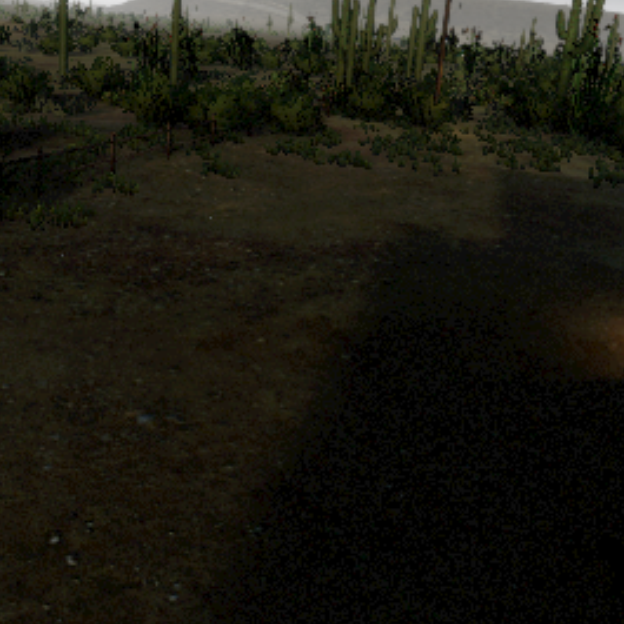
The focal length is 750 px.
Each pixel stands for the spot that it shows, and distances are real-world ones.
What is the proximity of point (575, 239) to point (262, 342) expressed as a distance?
8.88 m

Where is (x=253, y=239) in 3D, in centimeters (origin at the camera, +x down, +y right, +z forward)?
(-133, -104, 1308)

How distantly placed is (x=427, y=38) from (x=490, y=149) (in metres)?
34.2

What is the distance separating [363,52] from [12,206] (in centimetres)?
3217

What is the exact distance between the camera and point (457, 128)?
3117cm

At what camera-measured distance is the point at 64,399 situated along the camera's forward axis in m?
7.31

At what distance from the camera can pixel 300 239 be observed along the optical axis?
522 inches

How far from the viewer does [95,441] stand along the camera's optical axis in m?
6.69

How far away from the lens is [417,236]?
14015 millimetres

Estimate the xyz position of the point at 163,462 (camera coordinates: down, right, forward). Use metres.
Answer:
(1.20, -1.24, 6.52)

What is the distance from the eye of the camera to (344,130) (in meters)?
27.6

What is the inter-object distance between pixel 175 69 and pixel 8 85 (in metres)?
14.5

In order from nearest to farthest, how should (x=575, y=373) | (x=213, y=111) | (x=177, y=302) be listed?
(x=575, y=373) → (x=177, y=302) → (x=213, y=111)

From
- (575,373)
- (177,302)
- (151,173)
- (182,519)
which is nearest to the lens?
(182,519)

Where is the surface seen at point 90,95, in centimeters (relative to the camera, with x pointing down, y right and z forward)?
(-999, -1016, 3339)

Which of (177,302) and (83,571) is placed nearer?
(83,571)

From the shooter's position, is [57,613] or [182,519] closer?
[57,613]

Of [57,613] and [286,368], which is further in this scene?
[286,368]

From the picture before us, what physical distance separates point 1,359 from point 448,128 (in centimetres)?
2460

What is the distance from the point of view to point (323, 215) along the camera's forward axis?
49.6 ft

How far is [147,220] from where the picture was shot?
45.9 feet

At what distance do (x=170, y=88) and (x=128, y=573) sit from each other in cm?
1989

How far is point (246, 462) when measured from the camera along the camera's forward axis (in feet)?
21.7
